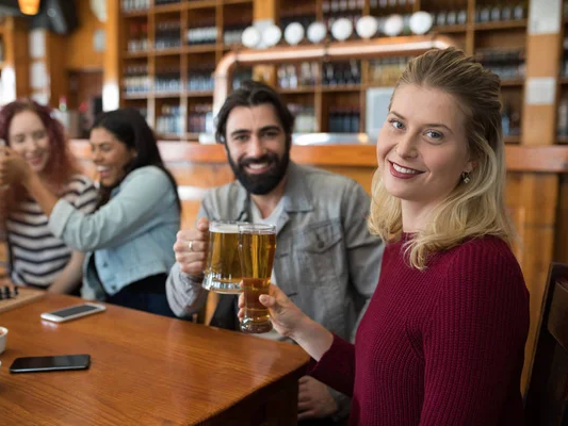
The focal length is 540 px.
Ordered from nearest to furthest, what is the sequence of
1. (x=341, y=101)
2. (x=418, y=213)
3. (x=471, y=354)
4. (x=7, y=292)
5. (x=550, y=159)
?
(x=471, y=354), (x=418, y=213), (x=7, y=292), (x=550, y=159), (x=341, y=101)

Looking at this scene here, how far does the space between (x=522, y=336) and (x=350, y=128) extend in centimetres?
502

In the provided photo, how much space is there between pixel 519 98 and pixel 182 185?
368cm

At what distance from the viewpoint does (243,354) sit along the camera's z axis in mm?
1098

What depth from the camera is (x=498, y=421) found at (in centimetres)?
92

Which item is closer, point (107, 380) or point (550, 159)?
point (107, 380)

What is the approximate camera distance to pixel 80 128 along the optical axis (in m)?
4.91

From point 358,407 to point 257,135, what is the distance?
35.2 inches

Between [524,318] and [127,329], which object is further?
[127,329]

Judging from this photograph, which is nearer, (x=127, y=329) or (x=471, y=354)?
(x=471, y=354)

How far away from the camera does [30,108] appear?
2242mm

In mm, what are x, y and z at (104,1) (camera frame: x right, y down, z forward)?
(-2261, -2672, 6818)

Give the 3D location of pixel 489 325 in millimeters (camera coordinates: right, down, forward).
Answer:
(310, 170, 828)

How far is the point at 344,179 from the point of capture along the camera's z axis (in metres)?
1.73

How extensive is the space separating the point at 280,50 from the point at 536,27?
2650mm

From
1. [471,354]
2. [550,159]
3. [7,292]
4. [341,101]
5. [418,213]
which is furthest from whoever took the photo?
[341,101]

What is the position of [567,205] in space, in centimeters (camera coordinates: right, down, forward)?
(119, -3, 231)

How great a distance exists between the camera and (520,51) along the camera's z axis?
16.8 ft

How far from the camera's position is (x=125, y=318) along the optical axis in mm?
1304

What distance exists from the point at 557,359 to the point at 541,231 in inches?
60.1

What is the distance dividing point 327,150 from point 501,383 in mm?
1865

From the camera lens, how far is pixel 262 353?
1.10m

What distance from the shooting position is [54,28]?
292 inches
